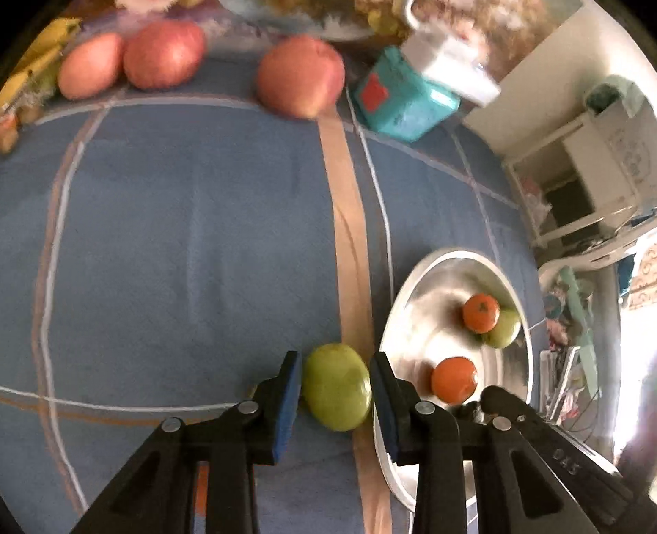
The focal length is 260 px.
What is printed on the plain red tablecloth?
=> The tablecloth is blue with stripes, not plain red.
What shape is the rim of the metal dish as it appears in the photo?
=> It appears as an oval.
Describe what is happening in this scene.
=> A black robotic gripper is positioned around a green fruit on a table covered with a blue striped cloth. Nearby is a metal bowl with orange and green fruits in it, and more fruit sits along the far edge beside a teal container. Some white furniture and household clutter are visible in the background.
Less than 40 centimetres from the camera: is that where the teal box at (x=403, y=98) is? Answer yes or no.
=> Yes
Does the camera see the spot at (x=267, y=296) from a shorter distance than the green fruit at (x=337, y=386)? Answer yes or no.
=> No
